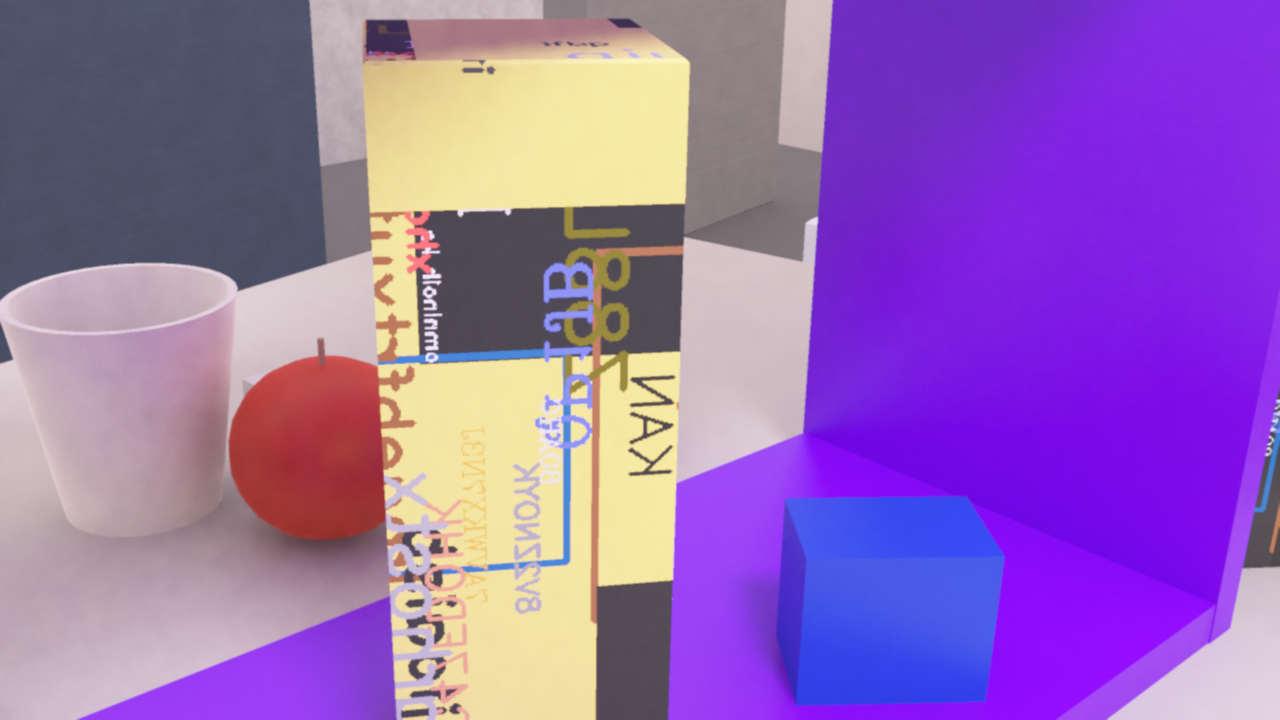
Need the farther of the cup at pixel (128, 390) and pixel (24, 38) from the camera.
A) the cup at pixel (128, 390)
B) pixel (24, 38)

B

I'd like the distance from the camera to the box at pixel (528, 360).
A) 556 millimetres
B) 293 millimetres

B

Pixel (207, 283) or the block at pixel (887, 600): which one is nearer the camera?
A) pixel (207, 283)
B) the block at pixel (887, 600)

B

Any idea how far pixel (937, 288) is from the cup at pixel (128, 390)?
A) 294 millimetres
B) 528 millimetres

A

Which is nearer to us in this shot, pixel (937, 288) or pixel (174, 213)?
A) pixel (174, 213)
B) pixel (937, 288)

B

I want the one farther from the camera, pixel (274, 419) or pixel (61, 80).
A) pixel (274, 419)
B) pixel (61, 80)

B

